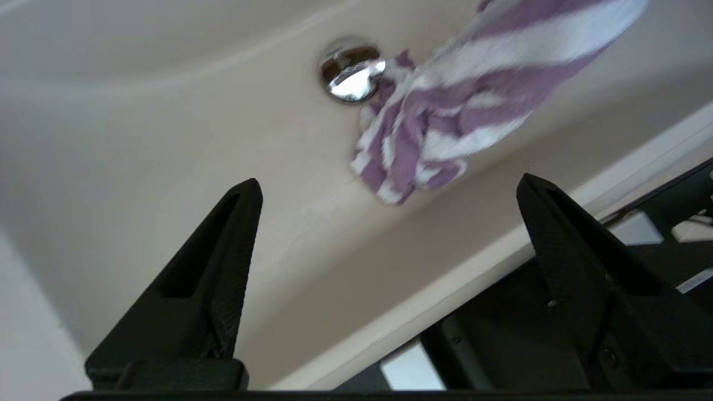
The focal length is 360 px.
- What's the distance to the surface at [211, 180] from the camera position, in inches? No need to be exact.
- 15 inches
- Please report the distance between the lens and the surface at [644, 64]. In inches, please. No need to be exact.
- 14 inches
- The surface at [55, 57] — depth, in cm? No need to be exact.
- 31 centimetres
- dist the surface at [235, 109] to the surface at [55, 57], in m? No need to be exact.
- 0.15 metres
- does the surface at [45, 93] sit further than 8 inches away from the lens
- yep
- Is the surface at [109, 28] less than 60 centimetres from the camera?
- yep
